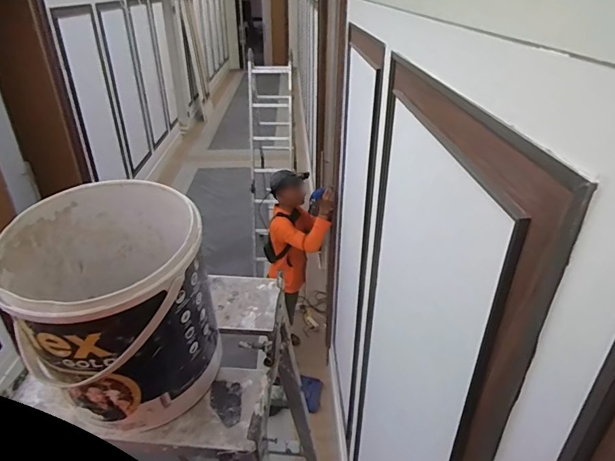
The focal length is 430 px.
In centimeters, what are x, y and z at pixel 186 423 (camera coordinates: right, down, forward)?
(-12.5, 19.8, 43.7)

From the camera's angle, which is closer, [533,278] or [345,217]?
[533,278]

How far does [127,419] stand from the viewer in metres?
0.411

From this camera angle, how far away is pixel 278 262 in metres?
2.878

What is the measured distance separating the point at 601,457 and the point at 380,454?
1680 millimetres

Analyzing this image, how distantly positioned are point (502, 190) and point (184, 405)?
489mm

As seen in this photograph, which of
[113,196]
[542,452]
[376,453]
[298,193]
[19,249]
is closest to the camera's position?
[19,249]

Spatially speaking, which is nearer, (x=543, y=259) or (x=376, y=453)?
(x=543, y=259)

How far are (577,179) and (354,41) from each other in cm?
195.7

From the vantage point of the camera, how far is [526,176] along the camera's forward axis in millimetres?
570

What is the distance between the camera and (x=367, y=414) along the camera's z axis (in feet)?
6.533

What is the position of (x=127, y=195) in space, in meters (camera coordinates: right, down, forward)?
(-0.196, -0.038, 0.458)

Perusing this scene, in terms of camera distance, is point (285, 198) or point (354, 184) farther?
point (285, 198)

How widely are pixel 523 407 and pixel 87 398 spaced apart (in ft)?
1.702

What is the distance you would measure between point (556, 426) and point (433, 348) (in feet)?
5.168

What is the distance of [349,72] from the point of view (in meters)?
2.240

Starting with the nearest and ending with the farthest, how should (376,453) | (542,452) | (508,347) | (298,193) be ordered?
(542,452)
(508,347)
(376,453)
(298,193)

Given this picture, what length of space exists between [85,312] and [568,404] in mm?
484

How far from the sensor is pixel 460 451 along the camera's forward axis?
2.510 feet

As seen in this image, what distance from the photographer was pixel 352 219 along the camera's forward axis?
270.5 cm

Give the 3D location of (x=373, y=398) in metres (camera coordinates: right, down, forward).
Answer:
(0.310, 0.790, 2.037)

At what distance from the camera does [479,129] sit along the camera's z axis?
0.712 metres

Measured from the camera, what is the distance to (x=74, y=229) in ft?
1.490
